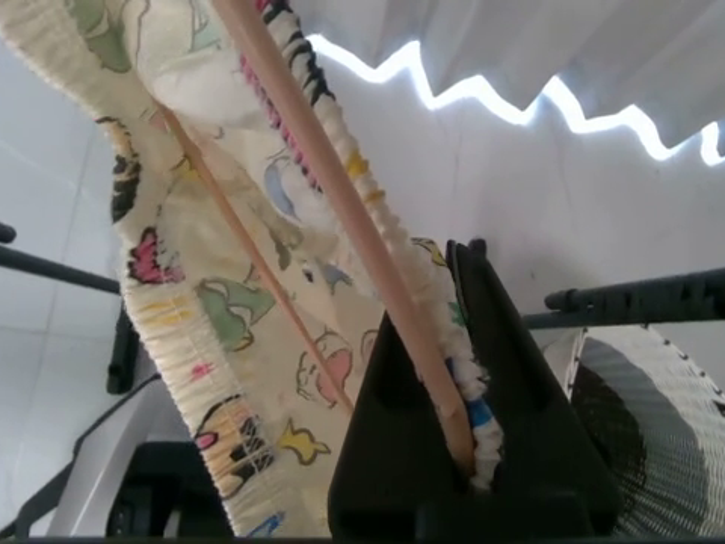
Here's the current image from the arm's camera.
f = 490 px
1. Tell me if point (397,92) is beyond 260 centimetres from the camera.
Nope.
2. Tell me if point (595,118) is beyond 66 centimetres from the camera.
Yep.
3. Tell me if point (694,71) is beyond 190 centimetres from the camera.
Nope.
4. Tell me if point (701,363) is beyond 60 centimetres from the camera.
Yep.
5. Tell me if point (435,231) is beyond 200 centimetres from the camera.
Nope.
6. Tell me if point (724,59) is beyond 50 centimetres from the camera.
Yep.
